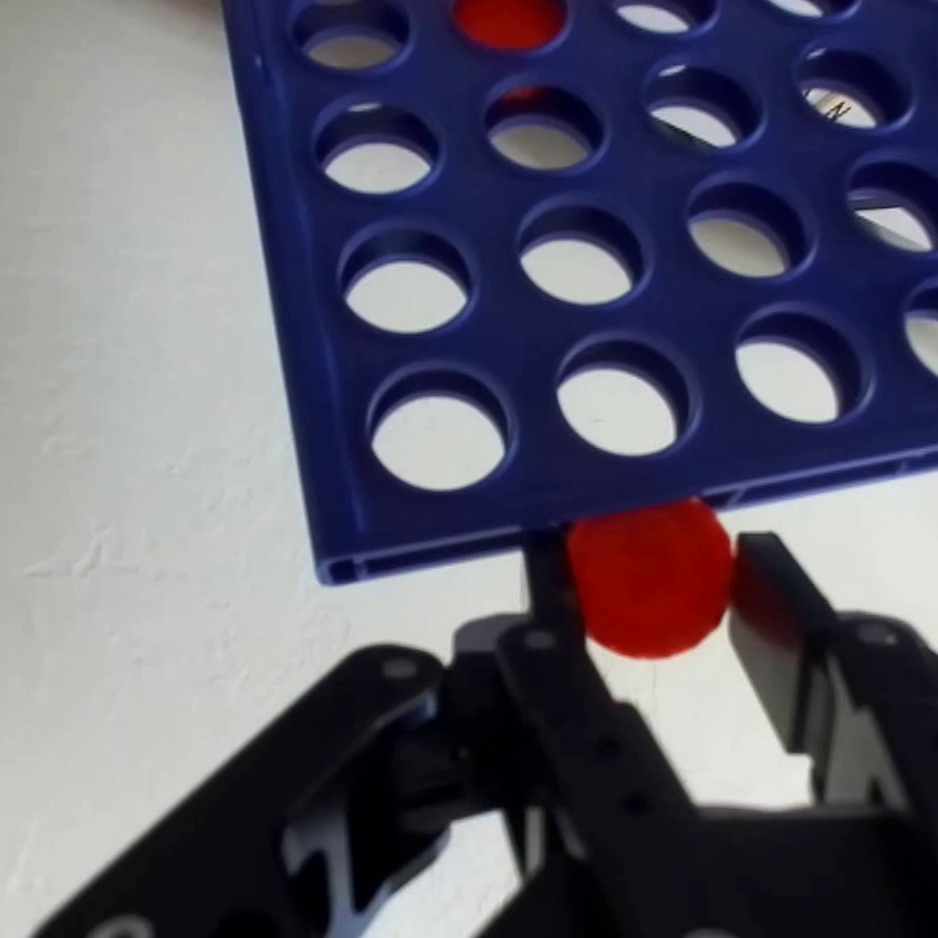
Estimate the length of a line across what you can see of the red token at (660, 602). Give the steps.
Real size ≈ 2.6 cm
Opposite edges: (641, 509), (671, 657)
Size in the image = √((671 - 641)² + (657 - 509)²) = 151 px
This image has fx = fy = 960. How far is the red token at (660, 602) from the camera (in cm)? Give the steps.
Distance = focal length × real size / size in the image = 960 × 2.6 / 151 = 16.5 cm
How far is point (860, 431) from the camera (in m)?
0.175
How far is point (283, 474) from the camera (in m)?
0.306
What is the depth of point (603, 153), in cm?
19.5
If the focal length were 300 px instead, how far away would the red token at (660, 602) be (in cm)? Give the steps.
Distance = focal length × real size / size in the image = 300 × 2.6 / 151 = 5.2 cm
